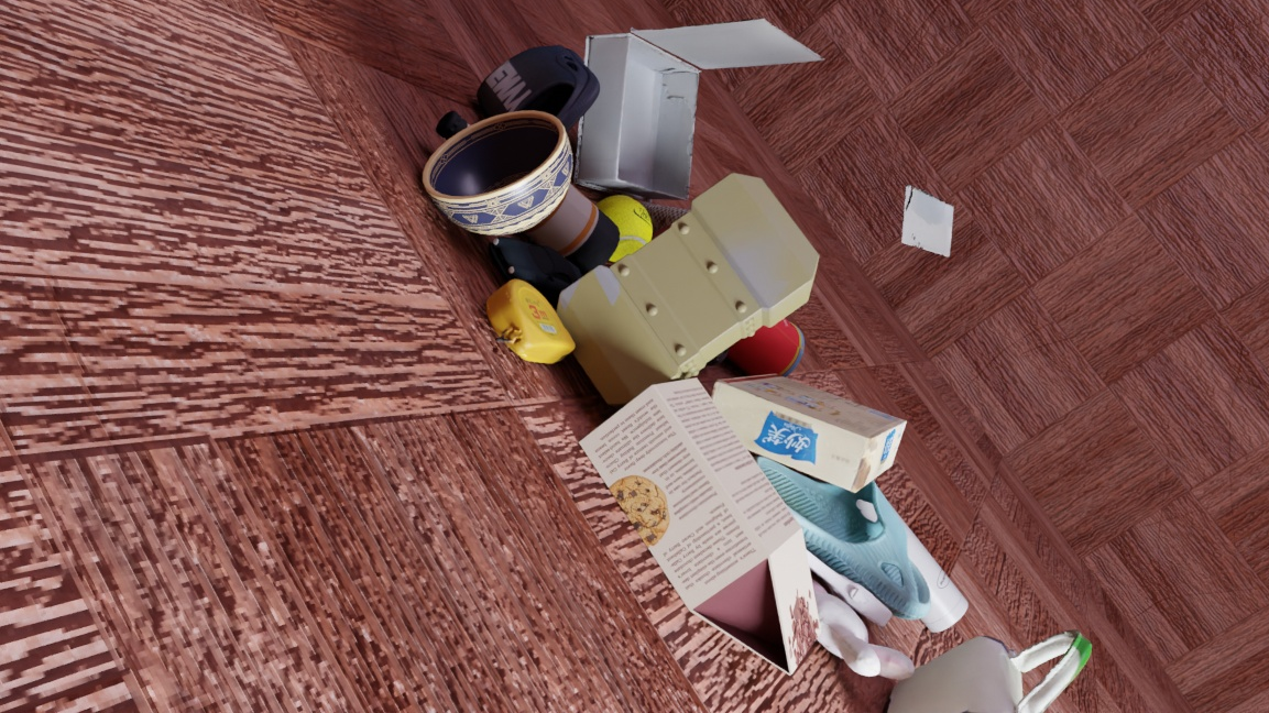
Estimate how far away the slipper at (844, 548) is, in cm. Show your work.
Edge pixels: (757, 460), (927, 614)
Real size across the line of sight ≈ 21.5 cm
Size in the image = sqrt((927 - 757)^2 + (614 - 460)^2) = 229 px
Focal length ≈ 1010 px
Distance = focal length * real size / size in the image = 1010 * 21.5 / 229 = 94.8 cm
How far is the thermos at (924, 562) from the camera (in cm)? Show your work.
Edge pixels: (855, 506), (967, 600)
Real size across the line of sight ≈ 15.9 cm
Size in the image = sqrt((967 - 855)^2 + (600 - 506)^2) = 146 px
Distance = focal length * real size / size in the image = 1010 * 15.9 / 146 = 110.0 cm
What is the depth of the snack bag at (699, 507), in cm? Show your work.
Edge pixels: (628, 403), (805, 657)
Real size across the line of sight ≈ 22.0 cm
Size in the image = sqrt((805 - 628)^2 + (657 - 403)^2) = 310 px
Distance = focal length * real size / size in the image = 1010 * 22.0 / 310 = 71.7 cm
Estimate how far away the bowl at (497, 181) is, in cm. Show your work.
Edge pixels: (422, 173), (572, 173)
Real size across the line of sight ≈ 11.5 cm
Size in the image = 572 - 422 = 150 px
Distance = focal length * real size / size in the image = 1010 * 11.5 / 150 = 77.4 cm
